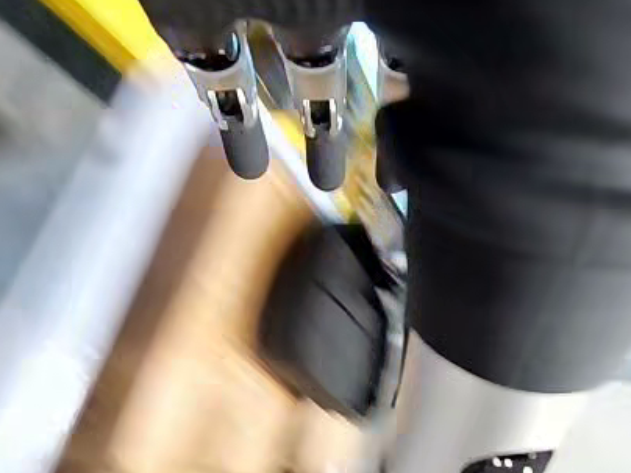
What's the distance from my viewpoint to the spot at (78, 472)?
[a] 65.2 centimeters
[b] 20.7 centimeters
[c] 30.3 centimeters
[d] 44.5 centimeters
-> [b] 20.7 centimeters
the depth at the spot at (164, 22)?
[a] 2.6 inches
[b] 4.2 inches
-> [b] 4.2 inches
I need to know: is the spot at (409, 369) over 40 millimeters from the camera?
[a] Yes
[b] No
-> [a] Yes
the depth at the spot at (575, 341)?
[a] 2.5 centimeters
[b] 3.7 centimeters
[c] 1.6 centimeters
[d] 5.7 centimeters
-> [d] 5.7 centimeters
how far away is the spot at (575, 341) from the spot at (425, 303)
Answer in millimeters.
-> 21 millimeters
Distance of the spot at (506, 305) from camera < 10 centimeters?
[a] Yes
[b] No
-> [a] Yes
